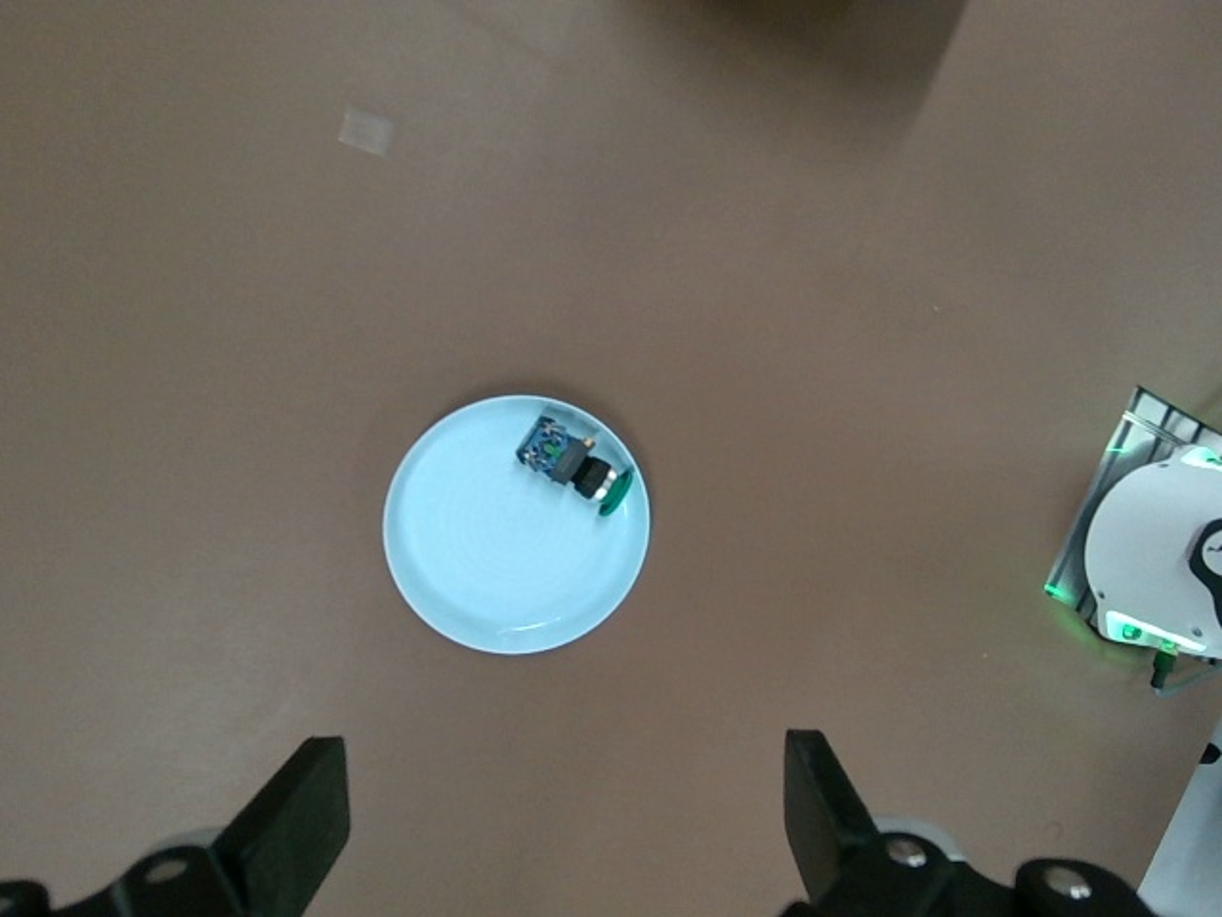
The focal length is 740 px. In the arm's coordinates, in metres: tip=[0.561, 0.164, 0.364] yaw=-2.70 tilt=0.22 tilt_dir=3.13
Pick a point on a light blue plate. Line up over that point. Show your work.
Light blue plate: at (510, 564)
Spot straight below the gripper: (501, 465)
Error right in the image: about 0.004 m
Error up in the image: about -0.071 m
Image right, in the arm's axes = (cos(yaw), sin(yaw)) = (cos(-2.70), sin(-2.70)) = (-0.904, -0.427)
Image up, in the arm's axes = (-sin(yaw), cos(yaw)) = (0.427, -0.904)
Move = error right * image right + error up * image up = 0.004 * (-0.904, -0.427) + (-0.071) * (0.427, -0.904) = (-0.034, 0.062) m
New position = tip + move = (0.561, 0.164) + (-0.034, 0.062) = (0.527, 0.226) m
Length of the move = sqrt((-0.034)^2 + 0.062^2) = 0.071 m
Lined up before moving (within 0.02 m)? 0.071 >= 0.02, so no
